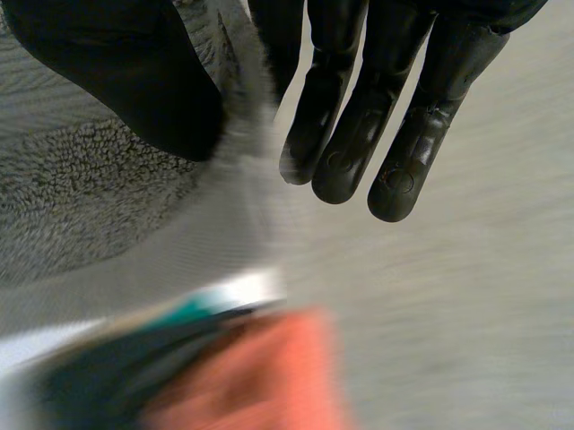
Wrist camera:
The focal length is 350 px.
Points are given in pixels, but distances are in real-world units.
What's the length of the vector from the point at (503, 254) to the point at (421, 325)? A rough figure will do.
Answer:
16 centimetres
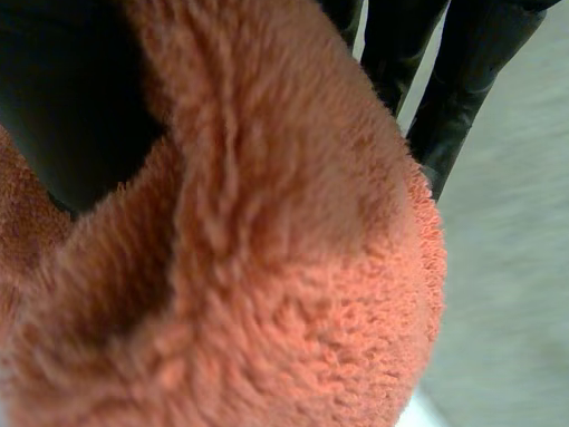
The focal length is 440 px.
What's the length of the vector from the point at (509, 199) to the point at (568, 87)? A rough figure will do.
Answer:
14 centimetres
